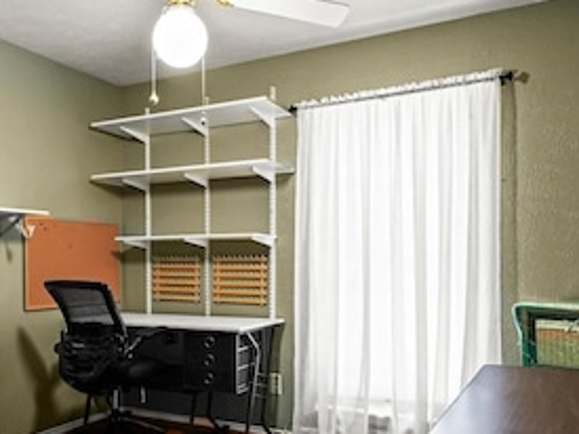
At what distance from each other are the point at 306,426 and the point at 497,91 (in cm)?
225

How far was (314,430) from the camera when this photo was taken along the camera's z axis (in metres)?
3.54

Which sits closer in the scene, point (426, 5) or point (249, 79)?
point (426, 5)

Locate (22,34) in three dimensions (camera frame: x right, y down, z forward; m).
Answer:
(-1.63, -1.09, 3.38)

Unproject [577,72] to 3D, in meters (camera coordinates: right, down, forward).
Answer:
(1.45, -0.72, 3.22)

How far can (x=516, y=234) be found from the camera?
3.26 metres

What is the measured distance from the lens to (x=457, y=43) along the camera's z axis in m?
3.49

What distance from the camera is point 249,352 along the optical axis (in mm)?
3498

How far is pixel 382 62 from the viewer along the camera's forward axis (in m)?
3.65

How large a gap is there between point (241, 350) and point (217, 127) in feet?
5.28

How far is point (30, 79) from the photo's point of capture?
11.8 ft

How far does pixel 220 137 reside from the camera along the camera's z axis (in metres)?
4.04

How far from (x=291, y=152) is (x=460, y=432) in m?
2.85

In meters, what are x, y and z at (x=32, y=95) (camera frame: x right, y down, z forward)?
(-1.69, -0.78, 3.62)

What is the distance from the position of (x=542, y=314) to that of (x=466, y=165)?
39.5 inches

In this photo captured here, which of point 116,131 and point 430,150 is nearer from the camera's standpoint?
point 430,150

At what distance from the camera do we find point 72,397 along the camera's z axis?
3.72m

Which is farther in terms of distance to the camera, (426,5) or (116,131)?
(116,131)

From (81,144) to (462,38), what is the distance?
100 inches

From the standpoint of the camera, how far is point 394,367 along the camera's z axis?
3.36 meters

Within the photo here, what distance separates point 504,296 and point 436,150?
880mm
